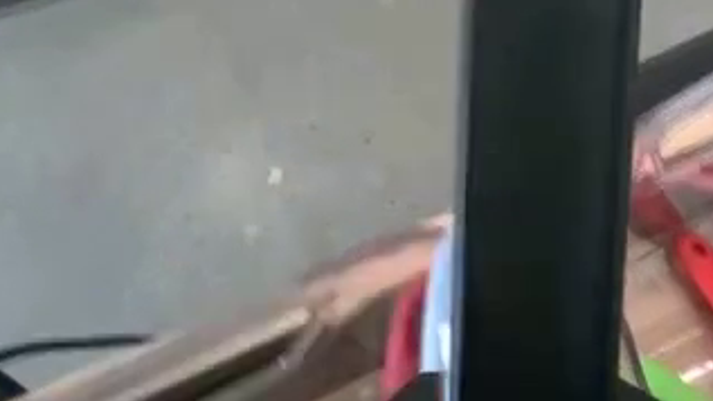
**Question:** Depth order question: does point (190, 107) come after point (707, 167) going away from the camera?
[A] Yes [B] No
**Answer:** A

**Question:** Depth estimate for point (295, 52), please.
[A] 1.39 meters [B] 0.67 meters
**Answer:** A

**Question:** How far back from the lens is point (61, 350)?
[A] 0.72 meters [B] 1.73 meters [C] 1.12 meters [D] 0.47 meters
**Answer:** C

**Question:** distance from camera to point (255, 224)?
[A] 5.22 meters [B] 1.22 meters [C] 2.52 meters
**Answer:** B

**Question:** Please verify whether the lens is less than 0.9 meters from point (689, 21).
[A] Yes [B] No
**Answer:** B

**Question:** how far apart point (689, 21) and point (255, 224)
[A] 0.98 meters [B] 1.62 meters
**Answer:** A

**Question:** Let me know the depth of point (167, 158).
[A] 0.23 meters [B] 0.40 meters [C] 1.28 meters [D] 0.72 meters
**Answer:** C

